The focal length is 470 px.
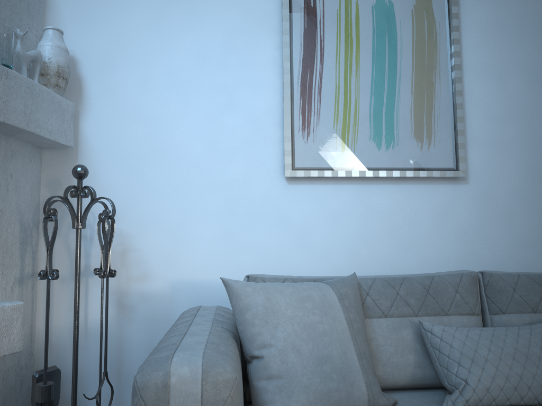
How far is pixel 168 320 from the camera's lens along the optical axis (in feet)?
7.64

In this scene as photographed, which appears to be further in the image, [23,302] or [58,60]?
[58,60]

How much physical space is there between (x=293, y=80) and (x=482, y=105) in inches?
41.3

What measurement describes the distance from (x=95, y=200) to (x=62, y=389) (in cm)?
98

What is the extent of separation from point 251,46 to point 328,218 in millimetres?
999

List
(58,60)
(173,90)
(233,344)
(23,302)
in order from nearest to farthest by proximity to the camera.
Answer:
1. (233,344)
2. (23,302)
3. (58,60)
4. (173,90)

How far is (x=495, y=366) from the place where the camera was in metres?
1.53

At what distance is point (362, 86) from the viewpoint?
248 centimetres

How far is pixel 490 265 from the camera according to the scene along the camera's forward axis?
249 centimetres

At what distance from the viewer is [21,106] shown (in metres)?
1.95

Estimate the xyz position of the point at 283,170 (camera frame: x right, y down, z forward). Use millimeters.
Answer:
(68, -170, 2444)

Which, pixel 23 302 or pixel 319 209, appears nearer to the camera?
pixel 23 302

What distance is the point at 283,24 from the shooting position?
2479 mm

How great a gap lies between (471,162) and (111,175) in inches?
74.5

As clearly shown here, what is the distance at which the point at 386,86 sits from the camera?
250 centimetres

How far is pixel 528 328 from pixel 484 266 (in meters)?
0.84

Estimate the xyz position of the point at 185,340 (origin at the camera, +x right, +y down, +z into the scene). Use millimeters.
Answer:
(-236, 381, 1297)

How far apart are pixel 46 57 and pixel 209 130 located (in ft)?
2.71

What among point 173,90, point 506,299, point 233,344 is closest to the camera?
point 233,344

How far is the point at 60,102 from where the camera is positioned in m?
2.21

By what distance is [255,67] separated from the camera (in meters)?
2.48

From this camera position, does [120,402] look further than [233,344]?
Yes

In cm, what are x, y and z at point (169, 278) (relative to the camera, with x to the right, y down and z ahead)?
(-51, 38, 235)
